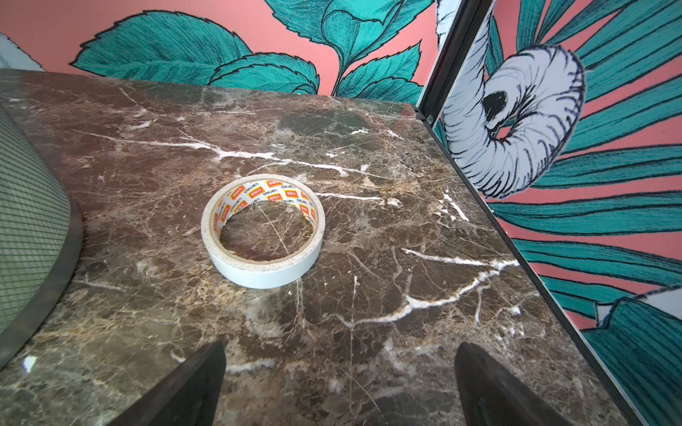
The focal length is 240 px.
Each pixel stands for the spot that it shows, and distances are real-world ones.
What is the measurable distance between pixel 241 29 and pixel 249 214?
0.914ft

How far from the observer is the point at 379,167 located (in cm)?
28.6

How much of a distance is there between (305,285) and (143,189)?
166mm

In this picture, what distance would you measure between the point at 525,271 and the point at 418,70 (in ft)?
1.140

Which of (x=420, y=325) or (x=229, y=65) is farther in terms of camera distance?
(x=229, y=65)

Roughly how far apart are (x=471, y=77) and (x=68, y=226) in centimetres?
49.8

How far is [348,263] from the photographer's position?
199 millimetres

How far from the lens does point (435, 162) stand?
311 millimetres

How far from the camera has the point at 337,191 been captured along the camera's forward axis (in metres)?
0.250

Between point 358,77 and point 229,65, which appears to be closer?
point 229,65

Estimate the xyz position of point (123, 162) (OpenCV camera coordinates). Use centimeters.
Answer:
(-20.3, -5.1, 22.6)

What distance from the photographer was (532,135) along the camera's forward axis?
28.8 centimetres

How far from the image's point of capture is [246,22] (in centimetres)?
32.9

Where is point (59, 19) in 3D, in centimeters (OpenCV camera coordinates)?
(-34.2, -23.2, 29.4)

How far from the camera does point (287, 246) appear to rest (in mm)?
200

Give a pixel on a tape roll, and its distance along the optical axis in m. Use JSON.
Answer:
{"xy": [262, 230], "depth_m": 0.206}

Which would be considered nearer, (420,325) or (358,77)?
(420,325)

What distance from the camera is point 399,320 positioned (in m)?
0.177
